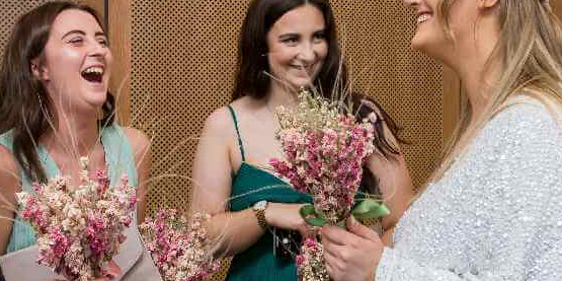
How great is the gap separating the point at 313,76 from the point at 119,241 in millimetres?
1280

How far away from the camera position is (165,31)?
4.01 meters

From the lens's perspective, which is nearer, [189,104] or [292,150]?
[292,150]

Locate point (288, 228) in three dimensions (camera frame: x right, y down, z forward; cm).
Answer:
(2, 27, 259)

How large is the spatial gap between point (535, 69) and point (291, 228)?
3.35ft

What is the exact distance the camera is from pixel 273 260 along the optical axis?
2.67 m

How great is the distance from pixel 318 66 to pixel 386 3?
187cm

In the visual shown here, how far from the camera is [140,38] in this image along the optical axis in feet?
13.0

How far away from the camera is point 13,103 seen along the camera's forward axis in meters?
2.39

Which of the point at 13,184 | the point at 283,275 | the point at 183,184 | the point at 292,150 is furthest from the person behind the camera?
the point at 183,184

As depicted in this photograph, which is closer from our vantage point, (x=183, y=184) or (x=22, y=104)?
(x=22, y=104)

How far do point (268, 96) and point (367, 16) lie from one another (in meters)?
1.80

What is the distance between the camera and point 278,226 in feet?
8.49

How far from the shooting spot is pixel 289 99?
2836 millimetres

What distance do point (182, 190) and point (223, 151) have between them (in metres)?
1.35

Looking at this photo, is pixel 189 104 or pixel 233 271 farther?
pixel 189 104

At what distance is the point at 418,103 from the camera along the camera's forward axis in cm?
474

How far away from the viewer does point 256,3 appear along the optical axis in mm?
2871

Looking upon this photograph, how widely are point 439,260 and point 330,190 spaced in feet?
0.90

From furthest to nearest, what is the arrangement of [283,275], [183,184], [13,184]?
[183,184]
[283,275]
[13,184]

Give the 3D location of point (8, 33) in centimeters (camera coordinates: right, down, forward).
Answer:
(-125, -49, 373)

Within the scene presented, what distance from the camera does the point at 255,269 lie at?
8.82 feet

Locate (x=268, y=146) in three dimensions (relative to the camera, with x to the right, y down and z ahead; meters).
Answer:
(-0.04, 0.02, 2.77)
